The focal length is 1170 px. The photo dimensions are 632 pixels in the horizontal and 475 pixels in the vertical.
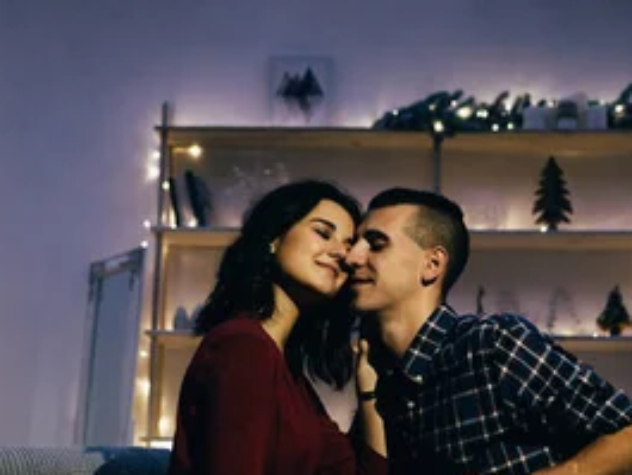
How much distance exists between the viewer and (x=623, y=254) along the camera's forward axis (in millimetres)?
5282

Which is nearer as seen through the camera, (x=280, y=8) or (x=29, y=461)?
(x=29, y=461)

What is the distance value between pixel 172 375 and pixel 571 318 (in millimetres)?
1800

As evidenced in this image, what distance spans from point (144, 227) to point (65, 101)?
28.9 inches

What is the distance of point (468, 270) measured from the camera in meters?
5.27

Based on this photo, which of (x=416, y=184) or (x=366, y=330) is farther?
(x=416, y=184)

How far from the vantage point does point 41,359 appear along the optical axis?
538 centimetres

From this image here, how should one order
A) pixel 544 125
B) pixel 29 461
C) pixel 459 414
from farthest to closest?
pixel 544 125 > pixel 29 461 > pixel 459 414

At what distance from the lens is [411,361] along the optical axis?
2.21 metres

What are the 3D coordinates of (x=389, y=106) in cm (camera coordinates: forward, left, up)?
(547, -34, 61)

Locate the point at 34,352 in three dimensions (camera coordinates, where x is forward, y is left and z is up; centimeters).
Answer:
(538, 131, -53)

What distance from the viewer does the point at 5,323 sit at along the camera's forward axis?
17.7 ft

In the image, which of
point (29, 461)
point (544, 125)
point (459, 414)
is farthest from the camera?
point (544, 125)

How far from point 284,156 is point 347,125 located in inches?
12.7

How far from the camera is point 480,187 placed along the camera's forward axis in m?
5.37

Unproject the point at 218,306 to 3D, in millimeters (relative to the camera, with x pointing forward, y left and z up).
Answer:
(2316, 195, -138)

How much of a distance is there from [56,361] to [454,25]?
8.02ft

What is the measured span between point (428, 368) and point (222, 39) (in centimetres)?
363

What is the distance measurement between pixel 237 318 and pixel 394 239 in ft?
1.19

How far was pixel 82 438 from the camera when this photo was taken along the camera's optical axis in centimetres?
522

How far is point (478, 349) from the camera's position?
2.10 m

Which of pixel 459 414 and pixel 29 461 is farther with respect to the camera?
pixel 29 461

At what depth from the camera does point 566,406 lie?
202cm
